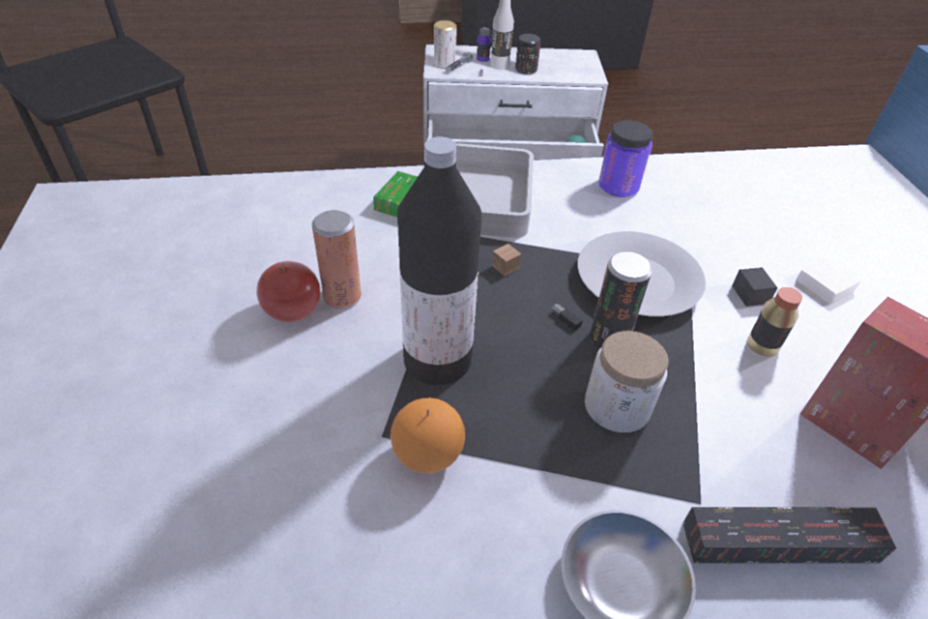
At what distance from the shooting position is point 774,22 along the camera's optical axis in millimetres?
3778

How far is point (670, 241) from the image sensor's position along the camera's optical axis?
991 mm

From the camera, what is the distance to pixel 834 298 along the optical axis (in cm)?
93.1

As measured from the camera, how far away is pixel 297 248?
983 mm

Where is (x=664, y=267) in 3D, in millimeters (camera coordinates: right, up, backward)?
(302, 63, -974)

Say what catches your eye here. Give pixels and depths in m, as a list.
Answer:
- jar [625, 159]: 1.051 m
- box [877, 384]: 0.700 m

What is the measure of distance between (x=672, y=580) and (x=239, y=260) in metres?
0.71

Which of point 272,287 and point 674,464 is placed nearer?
point 674,464

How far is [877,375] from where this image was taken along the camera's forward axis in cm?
69.5

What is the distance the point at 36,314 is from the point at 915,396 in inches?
41.85

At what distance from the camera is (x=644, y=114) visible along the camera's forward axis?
2.94 metres

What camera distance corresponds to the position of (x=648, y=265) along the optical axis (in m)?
0.78

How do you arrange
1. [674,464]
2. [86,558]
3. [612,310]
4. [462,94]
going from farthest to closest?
[462,94] → [612,310] → [674,464] → [86,558]

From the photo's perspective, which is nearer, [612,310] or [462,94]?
[612,310]

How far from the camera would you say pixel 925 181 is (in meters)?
1.15

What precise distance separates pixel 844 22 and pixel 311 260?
4.11 meters

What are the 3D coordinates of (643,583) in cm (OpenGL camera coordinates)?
(17.7, -27.0, -63.8)

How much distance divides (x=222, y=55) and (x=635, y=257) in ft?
9.96
